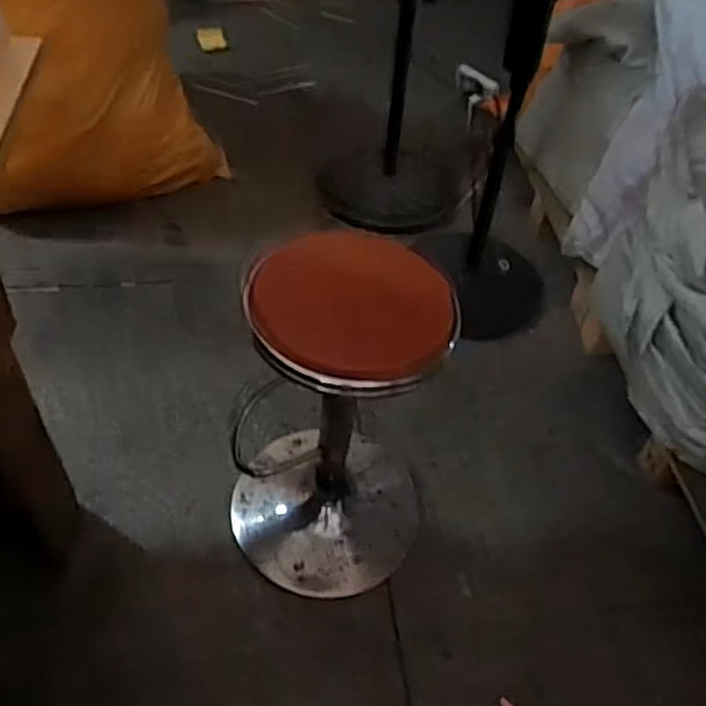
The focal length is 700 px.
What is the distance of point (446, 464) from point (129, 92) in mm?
1219

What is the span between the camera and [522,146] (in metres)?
2.199

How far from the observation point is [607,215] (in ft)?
5.799

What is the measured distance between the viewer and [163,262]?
1690 millimetres

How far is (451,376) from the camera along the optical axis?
64.71 inches

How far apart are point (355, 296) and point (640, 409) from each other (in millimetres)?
718

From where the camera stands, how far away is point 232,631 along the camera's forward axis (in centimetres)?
121.4

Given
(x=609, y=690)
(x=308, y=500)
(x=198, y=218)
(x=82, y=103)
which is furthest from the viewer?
(x=198, y=218)

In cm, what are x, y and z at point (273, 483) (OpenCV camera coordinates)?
(-15.7, 25.8, 139.8)

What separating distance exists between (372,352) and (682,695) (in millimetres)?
746

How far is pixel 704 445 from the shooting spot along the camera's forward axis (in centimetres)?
138.0

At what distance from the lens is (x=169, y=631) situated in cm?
119.7

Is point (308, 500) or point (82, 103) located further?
point (82, 103)

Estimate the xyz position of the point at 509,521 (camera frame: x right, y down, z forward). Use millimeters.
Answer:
(327, 351, 1469)

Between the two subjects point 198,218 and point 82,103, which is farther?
point 198,218

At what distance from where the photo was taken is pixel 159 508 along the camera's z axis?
1.366 metres

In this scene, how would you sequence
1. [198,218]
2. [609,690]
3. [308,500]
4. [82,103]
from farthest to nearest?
[198,218]
[82,103]
[308,500]
[609,690]

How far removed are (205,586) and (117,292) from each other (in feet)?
2.203

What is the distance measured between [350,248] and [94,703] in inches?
34.30

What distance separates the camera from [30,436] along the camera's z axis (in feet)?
3.835

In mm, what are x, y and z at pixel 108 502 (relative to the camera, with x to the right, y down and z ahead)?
(-471, 289, 1356)

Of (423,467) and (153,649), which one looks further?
(423,467)

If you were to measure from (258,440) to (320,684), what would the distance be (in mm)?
509
